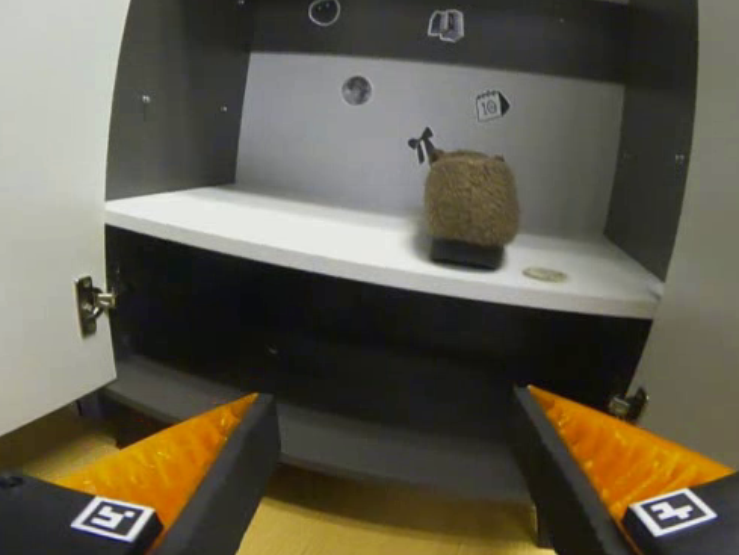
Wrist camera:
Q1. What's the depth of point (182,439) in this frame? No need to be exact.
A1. 5 inches

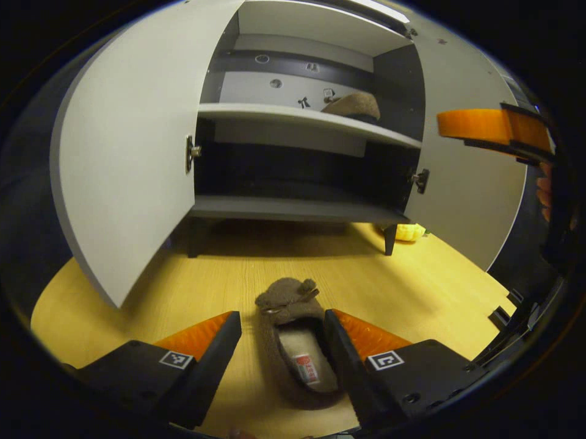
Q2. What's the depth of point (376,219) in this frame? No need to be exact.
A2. 15 inches

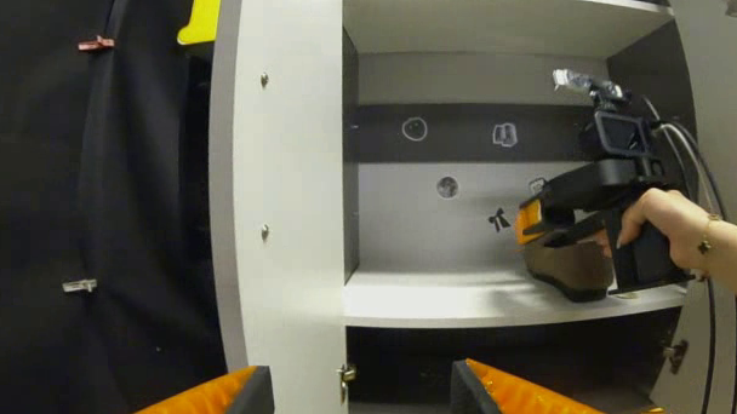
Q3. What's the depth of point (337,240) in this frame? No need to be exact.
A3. 16 inches

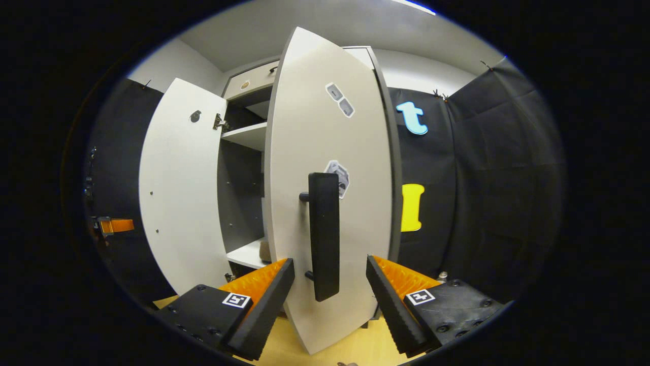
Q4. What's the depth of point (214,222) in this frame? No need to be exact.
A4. 16 inches

